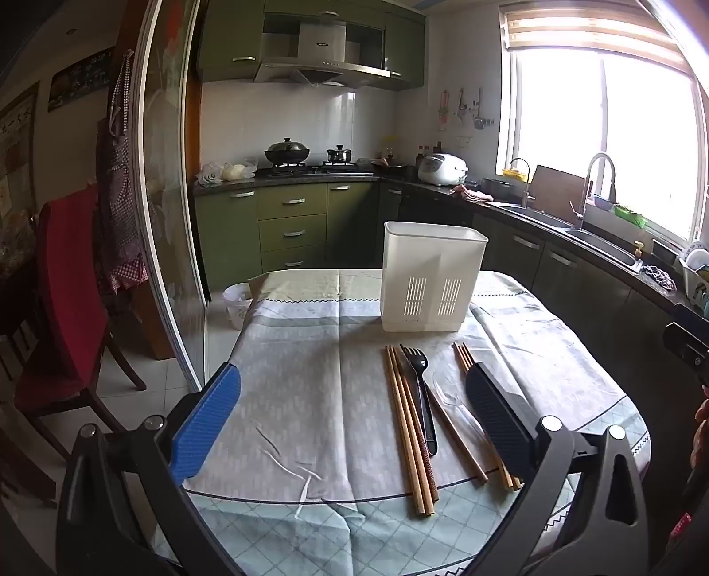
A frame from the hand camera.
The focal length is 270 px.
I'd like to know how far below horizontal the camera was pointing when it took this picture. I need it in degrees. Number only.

28

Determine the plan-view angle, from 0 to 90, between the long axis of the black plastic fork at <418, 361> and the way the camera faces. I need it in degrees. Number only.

6

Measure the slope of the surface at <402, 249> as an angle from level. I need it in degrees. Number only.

87

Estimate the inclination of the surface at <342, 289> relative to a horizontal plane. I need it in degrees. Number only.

0

